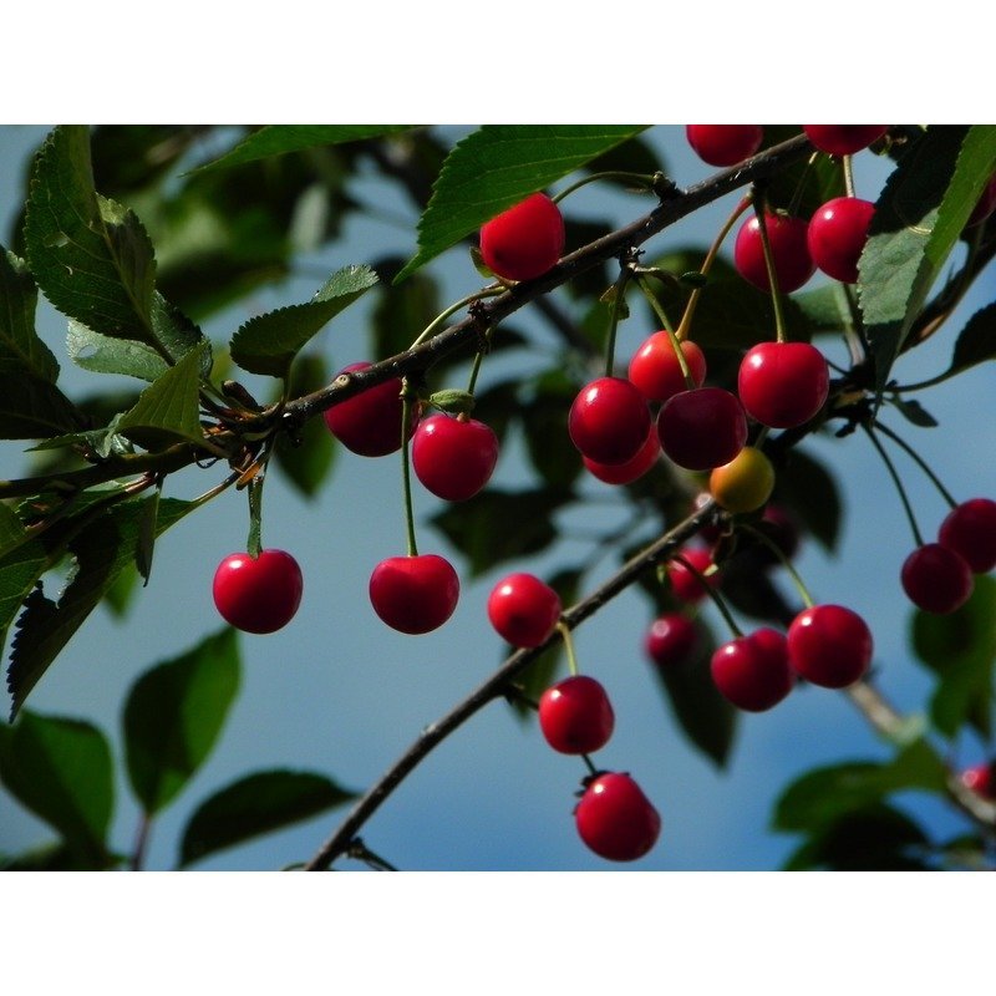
Looking through the camera, the cherry stem seen at (x=407, y=465) is about 0.42 m away.
A string stretched from the drooping cherry seen at (x=415, y=591) to the cherry seen at (x=370, y=417) would measure 0.04 m.
Measured from the camera, the green leaf seen at (x=504, y=174) is 0.39 m away.
